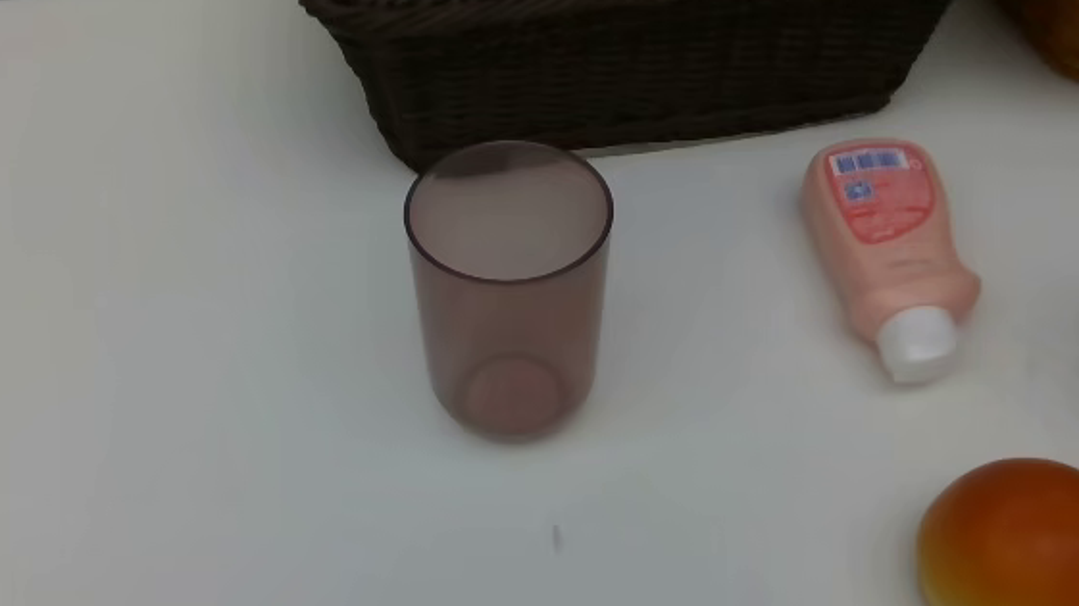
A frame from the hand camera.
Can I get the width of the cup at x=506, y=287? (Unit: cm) 6.2 centimeters wide.
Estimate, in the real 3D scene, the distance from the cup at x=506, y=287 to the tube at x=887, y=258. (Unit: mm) I'd say 169 millimeters.
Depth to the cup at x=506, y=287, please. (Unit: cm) Somewhere near 35.7 centimeters.
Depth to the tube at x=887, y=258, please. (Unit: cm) It's 44.2 centimeters away.
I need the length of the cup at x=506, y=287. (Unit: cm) Roughly 10.8 centimeters.
